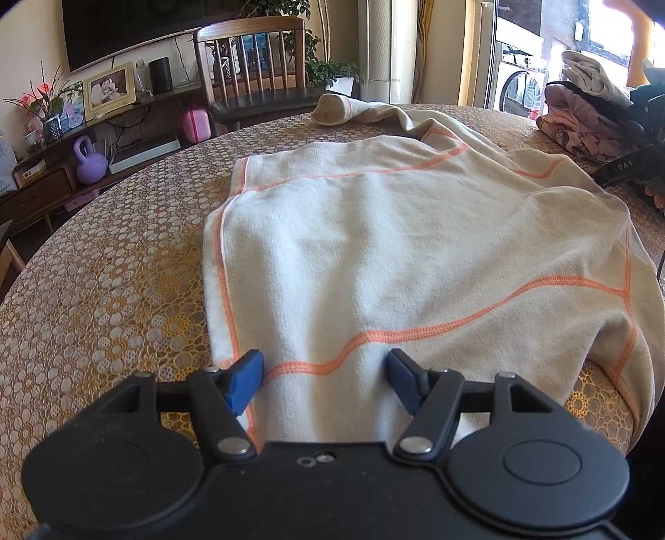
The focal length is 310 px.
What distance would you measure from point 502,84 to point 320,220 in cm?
194.1

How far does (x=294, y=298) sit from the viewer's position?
0.18 m

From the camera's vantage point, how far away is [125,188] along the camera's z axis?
1.170 ft

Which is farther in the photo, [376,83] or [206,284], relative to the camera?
[376,83]

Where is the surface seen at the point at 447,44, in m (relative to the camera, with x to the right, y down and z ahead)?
(0.676, -1.368, 1.259)

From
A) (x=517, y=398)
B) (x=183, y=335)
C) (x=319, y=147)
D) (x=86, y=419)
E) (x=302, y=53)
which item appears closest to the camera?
(x=86, y=419)

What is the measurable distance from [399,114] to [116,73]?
169.7 centimetres

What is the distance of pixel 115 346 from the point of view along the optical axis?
17.5 centimetres

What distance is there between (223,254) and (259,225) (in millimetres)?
35

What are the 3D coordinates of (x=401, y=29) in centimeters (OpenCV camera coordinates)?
(40.4, -141.5, 123.6)

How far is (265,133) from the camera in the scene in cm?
46.5

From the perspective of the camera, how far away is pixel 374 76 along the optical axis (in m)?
1.45

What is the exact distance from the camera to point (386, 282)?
195mm

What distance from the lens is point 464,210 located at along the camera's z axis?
0.26 m

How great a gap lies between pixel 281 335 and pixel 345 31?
191.5 cm

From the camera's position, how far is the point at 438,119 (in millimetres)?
401

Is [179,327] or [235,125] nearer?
[179,327]

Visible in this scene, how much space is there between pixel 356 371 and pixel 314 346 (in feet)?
0.09

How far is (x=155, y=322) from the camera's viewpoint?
0.625 ft

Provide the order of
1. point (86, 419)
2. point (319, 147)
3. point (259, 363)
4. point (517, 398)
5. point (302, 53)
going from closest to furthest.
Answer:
point (86, 419) < point (517, 398) < point (259, 363) < point (319, 147) < point (302, 53)

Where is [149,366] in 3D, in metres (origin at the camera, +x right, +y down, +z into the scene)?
(-0.110, 0.050, 0.166)

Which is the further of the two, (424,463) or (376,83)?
(376,83)

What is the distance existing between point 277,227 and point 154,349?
12.3cm
